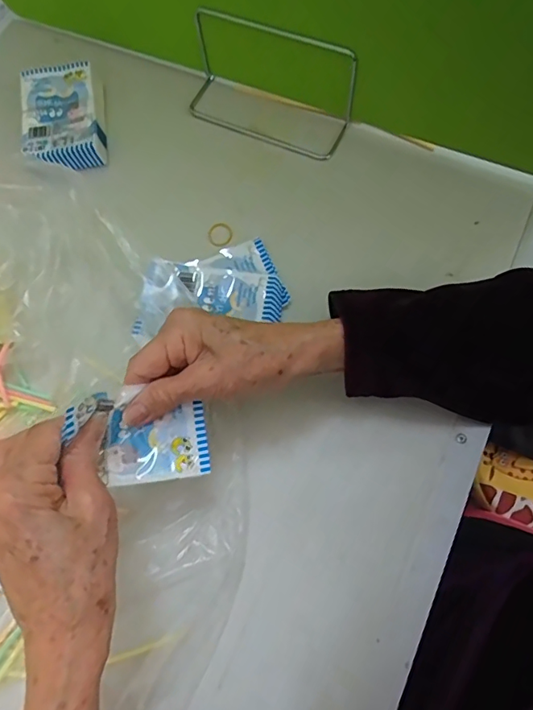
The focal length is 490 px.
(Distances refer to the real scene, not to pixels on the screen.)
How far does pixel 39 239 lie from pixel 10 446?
0.576 ft

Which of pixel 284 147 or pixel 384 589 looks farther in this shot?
pixel 284 147

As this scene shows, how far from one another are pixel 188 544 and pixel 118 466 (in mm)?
79

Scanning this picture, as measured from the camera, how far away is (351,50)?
0.380 metres

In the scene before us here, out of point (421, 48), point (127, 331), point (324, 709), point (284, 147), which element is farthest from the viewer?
point (284, 147)

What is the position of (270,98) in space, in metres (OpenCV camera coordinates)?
(0.004, -0.241, 0.464)

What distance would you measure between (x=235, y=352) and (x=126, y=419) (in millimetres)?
80

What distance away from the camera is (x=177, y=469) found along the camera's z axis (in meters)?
0.310

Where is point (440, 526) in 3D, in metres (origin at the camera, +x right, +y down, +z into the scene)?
(0.122, 0.121, 0.348)

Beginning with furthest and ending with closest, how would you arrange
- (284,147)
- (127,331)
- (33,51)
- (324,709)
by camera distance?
1. (33,51)
2. (284,147)
3. (127,331)
4. (324,709)

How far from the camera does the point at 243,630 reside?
0.333m

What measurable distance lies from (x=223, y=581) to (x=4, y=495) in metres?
0.165

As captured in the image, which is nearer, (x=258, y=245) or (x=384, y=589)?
(x=384, y=589)

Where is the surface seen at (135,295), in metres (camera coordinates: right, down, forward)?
(-0.097, -0.044, 0.366)

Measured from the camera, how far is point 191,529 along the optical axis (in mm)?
336

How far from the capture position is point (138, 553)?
1.090 ft

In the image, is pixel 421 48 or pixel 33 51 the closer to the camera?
pixel 421 48

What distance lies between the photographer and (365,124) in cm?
44.7

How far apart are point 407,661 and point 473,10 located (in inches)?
13.85

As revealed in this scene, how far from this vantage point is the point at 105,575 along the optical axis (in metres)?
0.234

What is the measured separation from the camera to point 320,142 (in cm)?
44.8

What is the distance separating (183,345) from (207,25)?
1.103 ft

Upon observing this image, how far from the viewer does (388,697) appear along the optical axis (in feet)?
1.010
